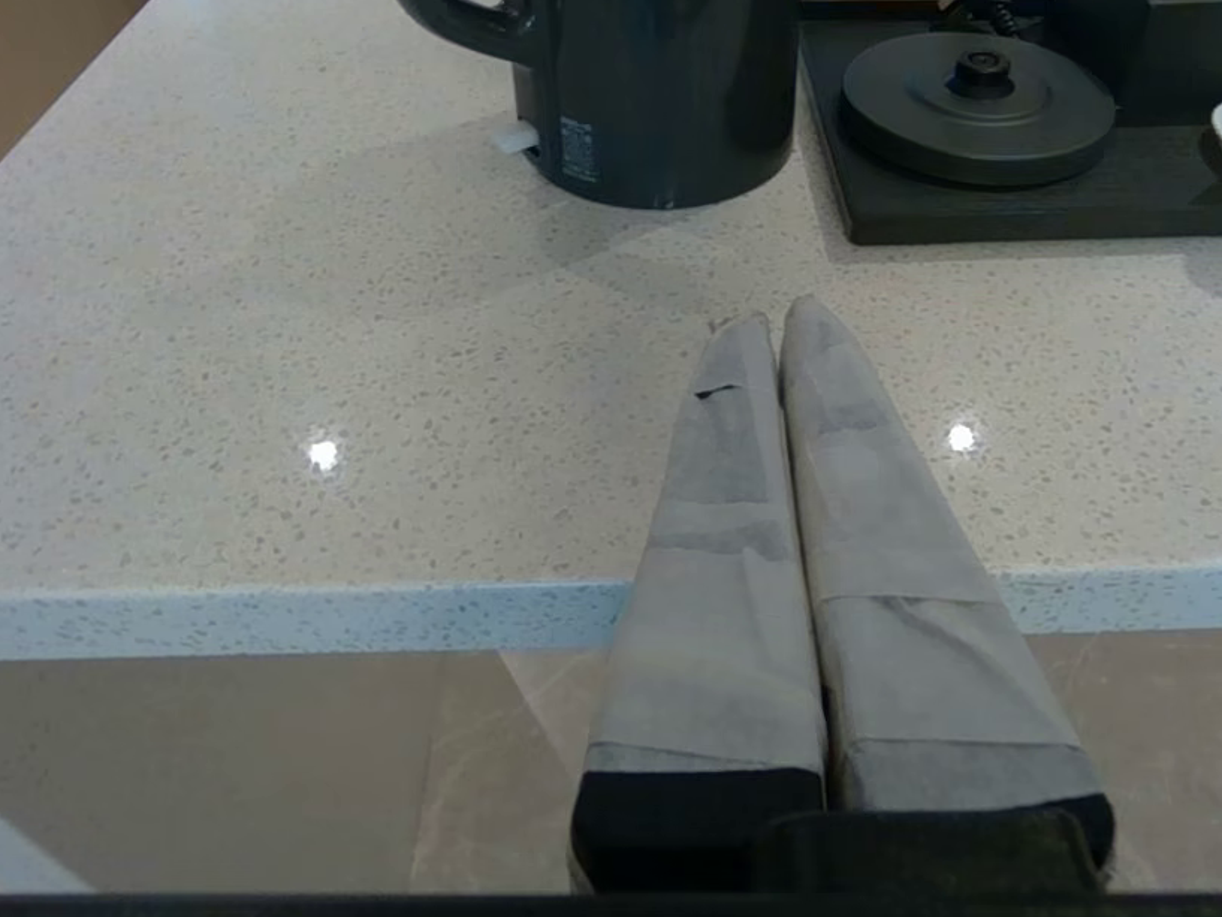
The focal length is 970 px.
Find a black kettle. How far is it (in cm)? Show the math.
Pixel: (640, 11)
Edges: (424, 29), (797, 29)
Apparent span = 797 − 424 = 373 px
Actual span ≈ 16.8 cm
Depth = focal length × actual span ÷ apparent span = 970 × 16.8 ÷ 373 = 43.7 cm
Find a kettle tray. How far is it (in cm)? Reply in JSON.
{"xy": [1165, 201], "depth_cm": 46.5}
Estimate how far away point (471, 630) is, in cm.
32.6
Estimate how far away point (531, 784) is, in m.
1.121
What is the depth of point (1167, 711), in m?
1.174
